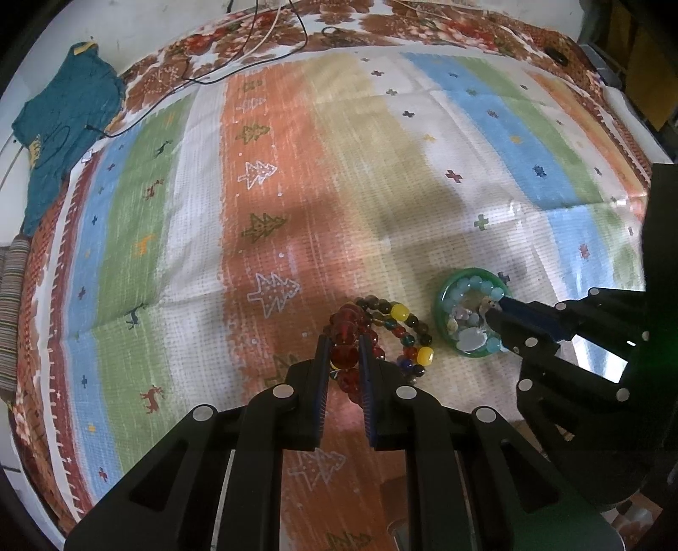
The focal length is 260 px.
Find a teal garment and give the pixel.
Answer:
(63, 123)

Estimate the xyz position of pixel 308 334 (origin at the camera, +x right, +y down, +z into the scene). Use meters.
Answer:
(-0.026, 0.040, 0.189)

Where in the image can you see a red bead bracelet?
(345, 339)

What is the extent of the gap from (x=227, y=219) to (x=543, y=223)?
31.3 centimetres

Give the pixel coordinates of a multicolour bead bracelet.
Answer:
[403, 334]

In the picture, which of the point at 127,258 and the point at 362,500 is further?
the point at 127,258

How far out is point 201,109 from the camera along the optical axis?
0.949 feet

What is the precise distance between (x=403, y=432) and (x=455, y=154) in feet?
0.892

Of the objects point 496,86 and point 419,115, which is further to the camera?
point 496,86

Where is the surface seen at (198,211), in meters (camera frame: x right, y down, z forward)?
(-0.147, -0.068, 0.228)

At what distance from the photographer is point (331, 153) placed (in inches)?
9.66

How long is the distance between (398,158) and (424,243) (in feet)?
0.319

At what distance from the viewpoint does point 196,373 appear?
0.571 feet

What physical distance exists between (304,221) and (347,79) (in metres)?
0.253

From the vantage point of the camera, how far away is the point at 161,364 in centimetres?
17.6

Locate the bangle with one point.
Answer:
[443,296]

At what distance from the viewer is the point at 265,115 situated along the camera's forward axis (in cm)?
27.0

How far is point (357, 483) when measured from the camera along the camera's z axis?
0.484ft

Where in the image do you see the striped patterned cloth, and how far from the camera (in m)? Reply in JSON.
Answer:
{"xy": [339, 169], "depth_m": 0.238}

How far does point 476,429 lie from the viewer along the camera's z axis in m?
0.057

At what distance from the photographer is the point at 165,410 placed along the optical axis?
163mm

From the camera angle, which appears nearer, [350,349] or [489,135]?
[350,349]
